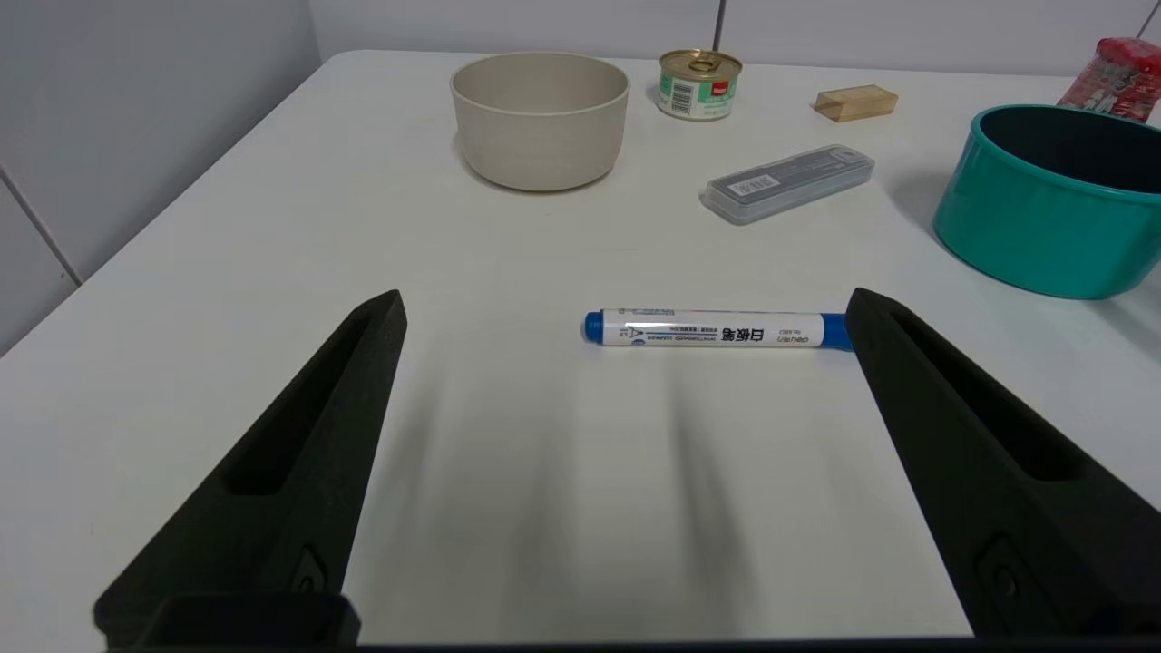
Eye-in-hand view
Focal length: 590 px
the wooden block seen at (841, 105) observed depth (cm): 46.8
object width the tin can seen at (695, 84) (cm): 5.8
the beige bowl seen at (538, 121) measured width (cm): 10.1
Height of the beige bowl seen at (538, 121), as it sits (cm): 5.6
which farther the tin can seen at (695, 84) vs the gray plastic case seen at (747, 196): tin can
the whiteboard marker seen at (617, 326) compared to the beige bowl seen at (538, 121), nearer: whiteboard marker
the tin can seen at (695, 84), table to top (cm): 3.7
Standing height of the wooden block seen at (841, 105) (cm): 1.7
